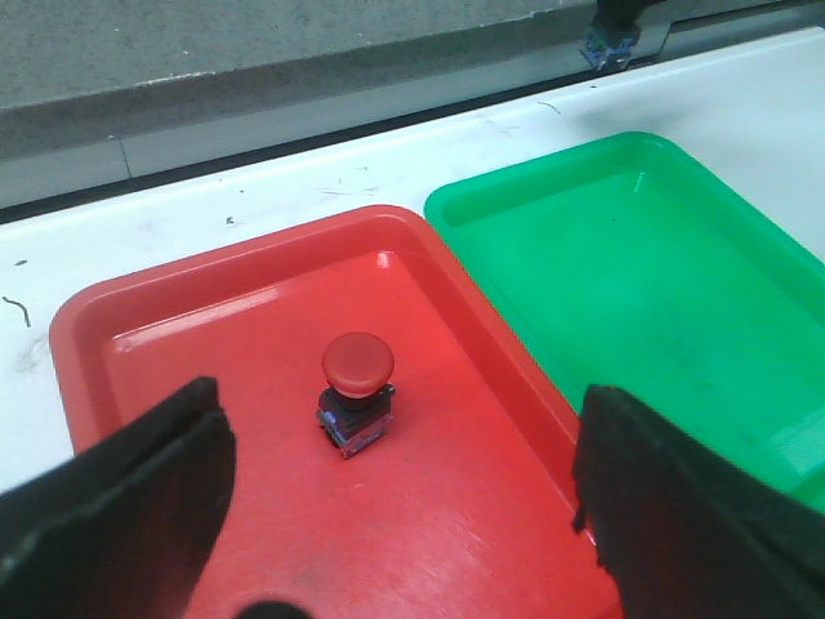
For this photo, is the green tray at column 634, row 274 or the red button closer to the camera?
red button

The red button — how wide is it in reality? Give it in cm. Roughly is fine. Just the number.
4

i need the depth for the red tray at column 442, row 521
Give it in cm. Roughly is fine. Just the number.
36

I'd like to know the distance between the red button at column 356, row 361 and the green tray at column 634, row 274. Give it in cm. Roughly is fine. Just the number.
27

